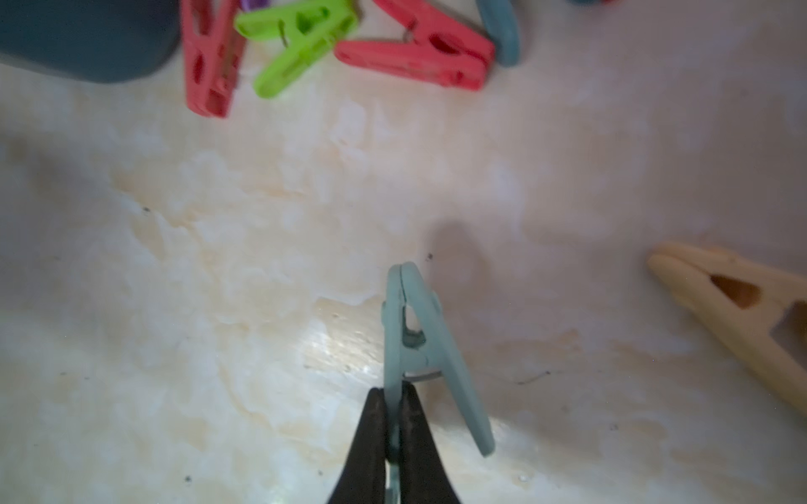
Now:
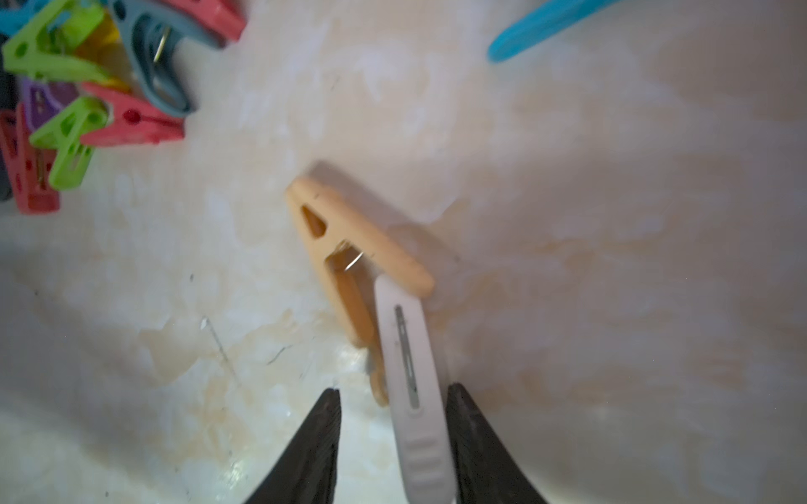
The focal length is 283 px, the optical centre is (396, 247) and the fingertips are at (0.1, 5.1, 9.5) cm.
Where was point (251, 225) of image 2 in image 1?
[550, 223]
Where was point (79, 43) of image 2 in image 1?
out of view
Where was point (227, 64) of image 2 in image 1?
[578, 25]
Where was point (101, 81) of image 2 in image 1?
out of view
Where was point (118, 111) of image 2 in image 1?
[422, 29]
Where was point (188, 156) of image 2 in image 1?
[476, 113]
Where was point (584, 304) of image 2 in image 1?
out of view
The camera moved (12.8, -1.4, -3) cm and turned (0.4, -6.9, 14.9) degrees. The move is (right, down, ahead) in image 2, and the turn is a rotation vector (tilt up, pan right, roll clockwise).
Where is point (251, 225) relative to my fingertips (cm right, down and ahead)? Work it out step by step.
Same point in image 1: (550, 223)
Lens distortion: small
Corrected for the turn = (550, 223) rotated by (-0.4, 6.9, -14.9) degrees = (585, 177)
Disparity in x = 585 - 251 = 334 px
Pixels from centre = 585 - 396 = 189 px
Depth = (focal length · move right - pixels from centre · move ahead) / disparity = (283 · 12.8 - 189 · (-3)) / 334 = (3622.4 - (-567)) / 334 = 4189.4 / 334 = 12.5 cm
Right of the camera = (x - centre x) · depth / focal length = (251 - 396) · 12.5 / 283 = -6.4 cm
Down from the camera = (y - centre y) · depth / focal length = (225 - 247) · 12.5 / 283 = -1.0 cm
Offset = (right, down, depth) - fingertips = (-6.4, -1.0, 12.5) - (0.1, 5.1, 9.5) = (-6.5, -6.1, 3.0) cm
Between the fingers? no
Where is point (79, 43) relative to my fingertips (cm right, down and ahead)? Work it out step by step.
Same point in image 1: out of view, so can't triangulate
Estimated depth ≈ 13.0 cm
Right of the camera ≈ -14.6 cm
Down from the camera ≈ -8.7 cm
Offset = (right, down, depth) - fingertips = (-14.6, -8.7, 13.0) - (0.1, 5.1, 9.5) = (-14.7, -13.8, 3.5) cm
Between the fingers? no
